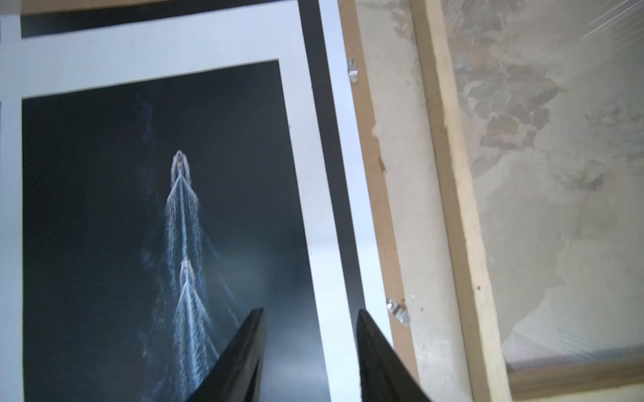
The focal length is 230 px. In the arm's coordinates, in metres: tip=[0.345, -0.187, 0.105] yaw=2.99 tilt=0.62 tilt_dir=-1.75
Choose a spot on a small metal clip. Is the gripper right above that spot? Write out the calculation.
Small metal clip: pixel (350, 62)
Going straight down, the gripper lands at: (305, 280)
Offset right in the image ~ 0.040 m
Offset up in the image ~ 0.177 m
Image right, in the arm's axes = (cos(yaw), sin(yaw)) = (cos(2.99), sin(2.99)) = (-0.989, 0.151)
Image up, in the arm's axes = (-sin(yaw), cos(yaw)) = (-0.151, -0.989)
Move = offset right * image right + offset up * image up = 0.040 * (-0.989, 0.151) + 0.177 * (-0.151, -0.989) = (-0.066, -0.169) m
Target = tip + move = (0.345, -0.187) + (-0.066, -0.169) = (0.279, -0.356) m
Distance to move = sqrt((-0.066)**2 + (-0.169)**2) = 0.181 m
Lined up (within 0.02 m)? 0.181 >= 0.02, so no
